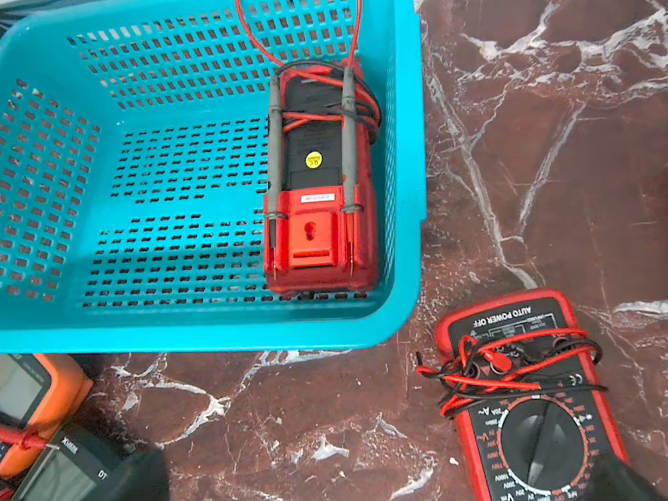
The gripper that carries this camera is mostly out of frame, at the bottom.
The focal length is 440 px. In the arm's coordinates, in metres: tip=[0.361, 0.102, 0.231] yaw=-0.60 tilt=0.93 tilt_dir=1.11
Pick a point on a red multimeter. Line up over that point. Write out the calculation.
Red multimeter: at (537, 434)
Spot straight below the gripper: (433, 462)
Gap right in the picture: about 0.063 m
Gap up in the picture: about 0.015 m
Picture right, in the arm's axes = (cos(yaw), sin(yaw)) = (cos(-0.60), sin(-0.60)) = (0.825, -0.565)
Picture up, in the arm's axes = (-sin(yaw), cos(yaw)) = (0.565, 0.825)
Move = gap right * picture right + gap up * picture up = 0.063 * (0.825, -0.565) + 0.015 * (0.565, 0.825) = (0.060, -0.023) m
Target = tip + move = (0.361, 0.102) + (0.060, -0.023) = (0.421, 0.079) m
Length of the move = sqrt(0.060^2 + (-0.023)^2) = 0.064 m
Lined up already (within 0.02 m)? 0.064 >= 0.02, so no
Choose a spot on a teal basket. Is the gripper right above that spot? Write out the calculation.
Teal basket: at (88, 240)
Spot straight below the gripper: (433, 462)
Gap right in the picture: about -0.305 m
Gap up in the picture: about 0.168 m
Picture right, in the arm's axes = (cos(yaw), sin(yaw)) = (cos(-0.60), sin(-0.60)) = (0.825, -0.565)
Picture up, in the arm's axes = (-sin(yaw), cos(yaw)) = (0.565, 0.825)
Move = gap right * picture right + gap up * picture up = -0.305 * (0.825, -0.565) + 0.168 * (0.565, 0.825) = (-0.157, 0.311) m
Target = tip + move = (0.361, 0.102) + (-0.157, 0.311) = (0.204, 0.413) m
Length of the move = sqrt((-0.157)^2 + 0.311^2) = 0.348 m
Lined up (within 0.02 m)? 0.348 >= 0.02, so no
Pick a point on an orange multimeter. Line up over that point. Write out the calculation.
Orange multimeter: at (24, 391)
Spot straight below the gripper: (433, 462)
Gap right in the picture: about -0.291 m
Gap up in the picture: about 0.041 m
Picture right, in the arm's axes = (cos(yaw), sin(yaw)) = (cos(-0.60), sin(-0.60)) = (0.825, -0.565)
Picture up, in the arm's axes = (-sin(yaw), cos(yaw)) = (0.565, 0.825)
Move = gap right * picture right + gap up * picture up = -0.291 * (0.825, -0.565) + 0.041 * (0.565, 0.825) = (-0.217, 0.198) m
Target = tip + move = (0.361, 0.102) + (-0.217, 0.198) = (0.144, 0.300) m
Length of the move = sqrt((-0.217)^2 + 0.198^2) = 0.294 m
Lined up already (within 0.02 m)? 0.294 >= 0.02, so no
